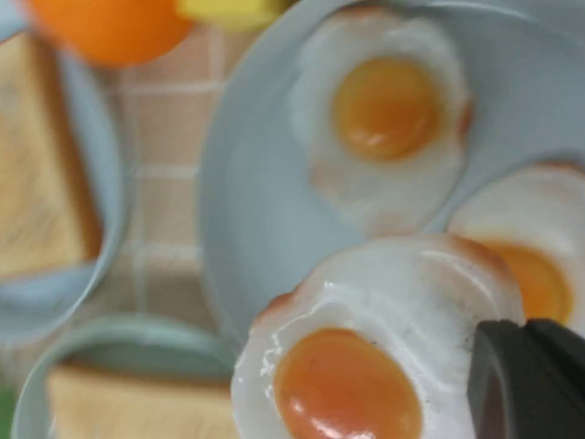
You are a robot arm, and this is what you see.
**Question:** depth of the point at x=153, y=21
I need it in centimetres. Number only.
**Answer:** 21.4

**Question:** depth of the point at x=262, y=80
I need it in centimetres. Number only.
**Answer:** 21.7

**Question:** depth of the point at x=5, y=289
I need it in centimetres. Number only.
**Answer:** 30.7

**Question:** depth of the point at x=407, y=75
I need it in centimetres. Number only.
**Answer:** 19.8

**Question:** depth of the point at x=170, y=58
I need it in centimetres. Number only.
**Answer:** 24.9

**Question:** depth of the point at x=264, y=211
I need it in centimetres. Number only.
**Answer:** 23.6

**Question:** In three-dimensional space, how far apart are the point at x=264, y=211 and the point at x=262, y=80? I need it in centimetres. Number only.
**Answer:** 5.4

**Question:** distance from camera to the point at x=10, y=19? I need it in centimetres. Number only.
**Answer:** 26.0

